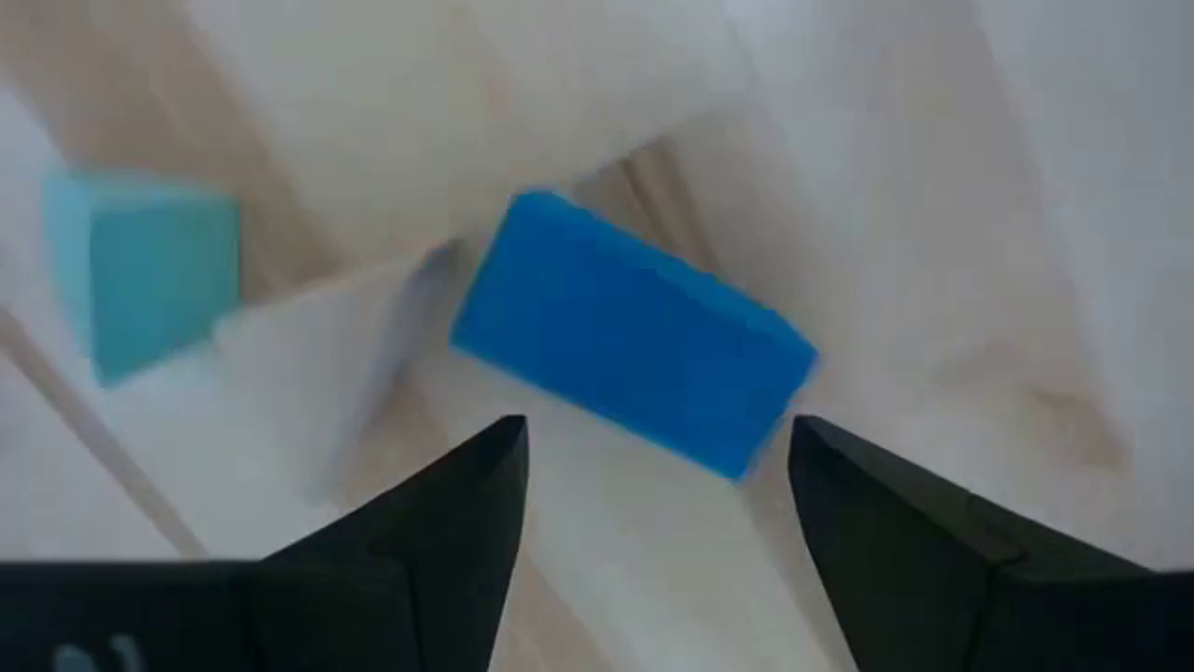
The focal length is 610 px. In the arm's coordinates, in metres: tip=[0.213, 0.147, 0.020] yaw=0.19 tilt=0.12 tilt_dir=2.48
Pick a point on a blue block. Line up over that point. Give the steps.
Blue block: at (594, 316)
Spot straight below the gripper: (662, 437)
Gap right in the picture ≈ -0.013 m
Gap up in the picture ≈ 0.023 m
Picture right, in the arm's axes = (cos(yaw), sin(yaw)) = (cos(0.19), sin(0.19)) = (0.982, 0.189)
Picture up, in the arm's axes = (-sin(yaw), cos(yaw)) = (-0.189, 0.982)
Move = gap right · picture right + gap up · picture up = -0.013 · (0.982, 0.189) + 0.023 · (-0.189, 0.982) = (-0.017, 0.020) m
New position = tip + move = (0.213, 0.147) + (-0.017, 0.020) = (0.196, 0.167) m
Length of the move = √((-0.017)² + 0.020²) = 0.026 m
Already lined up (within 0.02 m)? 0.026 ≥ 0.02, so no
